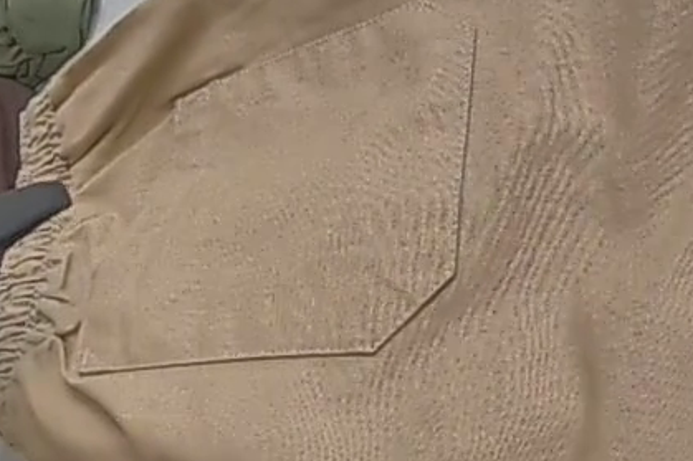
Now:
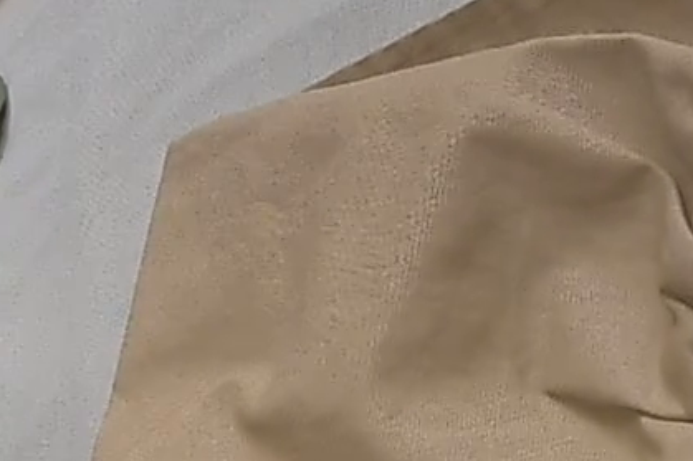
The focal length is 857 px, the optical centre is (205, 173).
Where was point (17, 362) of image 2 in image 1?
hidden
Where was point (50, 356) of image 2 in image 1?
hidden
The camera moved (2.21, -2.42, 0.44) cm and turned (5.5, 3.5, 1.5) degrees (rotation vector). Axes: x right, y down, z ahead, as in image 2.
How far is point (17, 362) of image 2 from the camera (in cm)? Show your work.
Match in image 1: hidden, so can't triangulate
Depth ≈ 39.0 cm
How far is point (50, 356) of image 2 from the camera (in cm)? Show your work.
Match in image 1: hidden, so can't triangulate
Depth ≈ 37.2 cm
